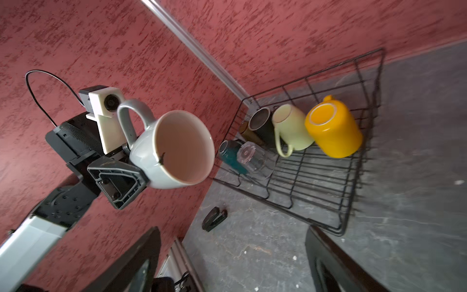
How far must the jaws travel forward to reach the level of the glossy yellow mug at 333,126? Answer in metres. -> Around 0.224 m to go.
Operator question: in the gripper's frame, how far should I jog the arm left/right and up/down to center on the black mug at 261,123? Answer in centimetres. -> To center the black mug at 261,123 on the tool axis, the gripper moves 8.5 cm to the right and 7.6 cm down.
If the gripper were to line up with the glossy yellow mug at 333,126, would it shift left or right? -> Right for the glossy yellow mug at 333,126.
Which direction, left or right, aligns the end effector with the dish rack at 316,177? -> The dish rack at 316,177? right.
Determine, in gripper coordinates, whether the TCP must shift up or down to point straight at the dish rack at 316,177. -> To aim directly at the dish rack at 316,177, the end effector must shift, in its own frame, down.
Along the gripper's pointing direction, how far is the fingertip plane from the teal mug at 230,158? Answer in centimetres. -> 38.3 cm or so.
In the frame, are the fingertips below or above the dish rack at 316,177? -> The fingertips appear below the dish rack at 316,177 in the frame.
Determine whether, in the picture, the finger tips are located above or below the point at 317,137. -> The finger tips appear below the point at 317,137 in the picture.
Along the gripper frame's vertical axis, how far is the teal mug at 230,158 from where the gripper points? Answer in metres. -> The up/down offset of the teal mug at 230,158 from the tool axis, in gripper coordinates, is 0.184 m down.
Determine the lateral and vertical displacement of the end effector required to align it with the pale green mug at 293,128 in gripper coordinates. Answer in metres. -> To center the pale green mug at 293,128 on the tool axis, the gripper moves 0.150 m to the right and 0.062 m down.
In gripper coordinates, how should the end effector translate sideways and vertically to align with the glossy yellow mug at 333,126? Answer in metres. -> You'd move 0.189 m to the right and 0.023 m down.
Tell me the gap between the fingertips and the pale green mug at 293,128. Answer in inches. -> Looks like 13.8 in.
